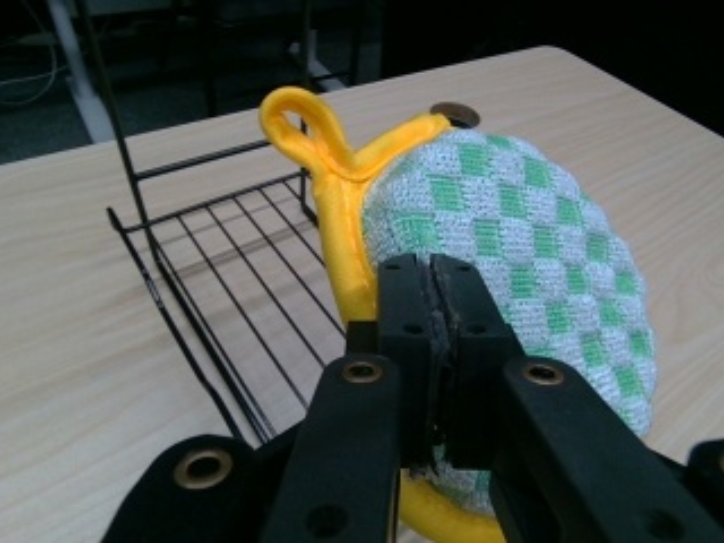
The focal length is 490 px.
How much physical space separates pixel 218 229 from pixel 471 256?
255 mm

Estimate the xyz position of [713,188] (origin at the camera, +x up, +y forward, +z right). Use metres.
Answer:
(0.075, 0.430, 0.320)

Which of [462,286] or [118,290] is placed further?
[118,290]

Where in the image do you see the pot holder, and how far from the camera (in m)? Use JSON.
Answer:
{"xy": [519, 247], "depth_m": 0.125}

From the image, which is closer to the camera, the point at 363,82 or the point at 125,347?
the point at 125,347

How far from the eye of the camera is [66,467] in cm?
22.6

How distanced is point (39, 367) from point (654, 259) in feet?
1.320

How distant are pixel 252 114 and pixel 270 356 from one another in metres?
0.256

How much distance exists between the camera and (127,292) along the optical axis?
29.6 cm

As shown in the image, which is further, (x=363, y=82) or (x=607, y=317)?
(x=363, y=82)

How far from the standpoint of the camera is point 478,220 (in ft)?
0.401

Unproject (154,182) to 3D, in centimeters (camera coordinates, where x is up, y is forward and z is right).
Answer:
(6.6, 36.7, -15.2)

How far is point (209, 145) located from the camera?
15.95 inches

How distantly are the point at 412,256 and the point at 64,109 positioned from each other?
6.244 feet

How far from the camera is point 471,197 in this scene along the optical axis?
0.124 meters

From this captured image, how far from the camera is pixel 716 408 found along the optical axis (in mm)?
275

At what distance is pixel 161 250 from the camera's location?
31.8cm

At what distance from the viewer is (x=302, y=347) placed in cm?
28.1
